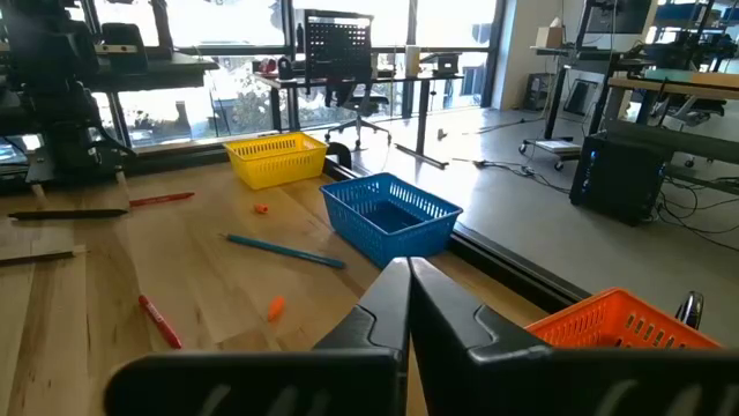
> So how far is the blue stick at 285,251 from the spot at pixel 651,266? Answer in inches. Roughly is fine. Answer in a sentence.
The blue stick at 285,251 and the spot at pixel 651,266 sit about 85 in from each other.
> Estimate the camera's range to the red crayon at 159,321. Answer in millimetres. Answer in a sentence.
Relative to the camera, the red crayon at 159,321 sits at a depth of 327 mm.
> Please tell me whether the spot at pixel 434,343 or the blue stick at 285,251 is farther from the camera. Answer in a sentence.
Between the spot at pixel 434,343 and the blue stick at 285,251, the object deeper in the scene is the blue stick at 285,251.
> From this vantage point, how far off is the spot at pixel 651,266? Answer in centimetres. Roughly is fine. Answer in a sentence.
The range from the camera to the spot at pixel 651,266 is 194 cm.
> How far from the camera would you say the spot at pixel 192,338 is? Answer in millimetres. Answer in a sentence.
In this image, the depth of the spot at pixel 192,338 is roughly 315 mm.
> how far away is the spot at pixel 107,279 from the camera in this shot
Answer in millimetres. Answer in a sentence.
The estimated depth of the spot at pixel 107,279 from the camera is 382 mm.
